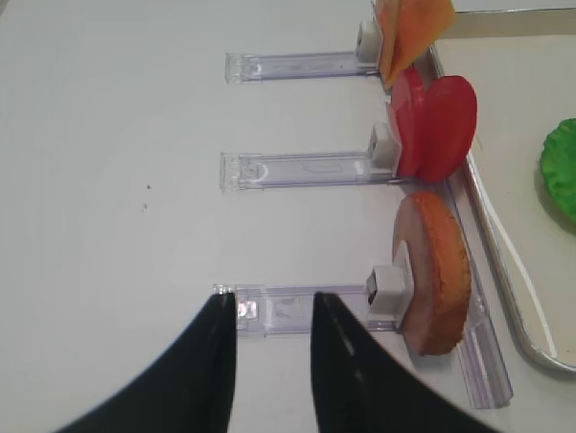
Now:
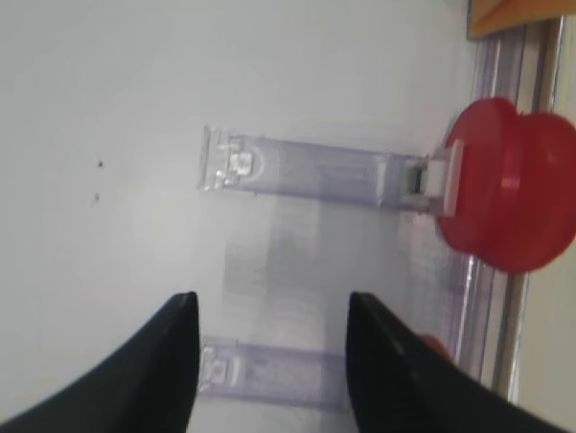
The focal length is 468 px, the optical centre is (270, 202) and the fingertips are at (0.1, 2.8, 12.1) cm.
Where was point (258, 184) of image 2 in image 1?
[264, 182]
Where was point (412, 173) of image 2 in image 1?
[370, 148]
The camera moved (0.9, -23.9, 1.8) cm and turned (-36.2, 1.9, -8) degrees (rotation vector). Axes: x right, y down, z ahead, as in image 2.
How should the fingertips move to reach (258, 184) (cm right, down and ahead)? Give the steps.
In image 1: (264, 182)
Lens distortion: small
Corrected for the turn = (264, 182) rotated by (36.2, -1.9, 8) degrees = (273, -173)
Shift in y = -173 − 184 = -357 px
Pixels from centre = -173 − 202 = -375 px
Depth = (focal length × move down − pixels from centre × move ahead) ÷ shift = (468 × (-23.9) − (-375) × 1.8) ÷ (-357) = (-11185.2 − (-675)) ÷ (-357) = -10510.2 ÷ (-357) = 29.4 cm
Right of the camera = (x − centre x) × depth ÷ focal length = (258 − 270) × 29.4 ÷ 468 = -0.8 cm
Down from the camera = (y − centre y) × depth ÷ focal length = (184 − 202) × 29.4 ÷ 468 = -1.1 cm
From the fingertips = (right, down, depth) − fingertips = (-0.8, -1.1, 29.4) − (0.1, 2.8, 12.1) = (-0.9, -3.9, 17.3) cm
If I closed now, would that point be between the fingertips? no
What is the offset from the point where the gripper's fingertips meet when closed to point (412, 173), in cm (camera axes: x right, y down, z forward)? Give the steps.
In image 1: (370, 148)
Lens distortion: small
Corrected for the turn = (370, 148) rotated by (36.2, -1.9, 8) degrees = (418, -205)
Shift in y = -205 − 173 = -378 px
Pixels from centre = -205 − 202 = -407 px
Depth = (focal length × move down − pixels from centre × move ahead) ÷ shift = (468 × (-23.9) − (-407) × 1.8) ÷ (-378) = (-11185.2 − (-732.6)) ÷ (-378) = -10452.6 ÷ (-378) = 27.7 cm
Right of the camera = (x − centre x) × depth ÷ focal length = (412 − 270) × 27.7 ÷ 468 = 8.4 cm
Down from the camera = (y − centre y) × depth ÷ focal length = (173 − 202) × 27.7 ÷ 468 = -1.7 cm
From the fingertips = (right, down, depth) − fingertips = (8.4, -1.7, 27.7) − (0.1, 2.8, 12.1) = (8.3, -4.5, 15.6) cm
If I closed now, would that point be between the fingertips? no
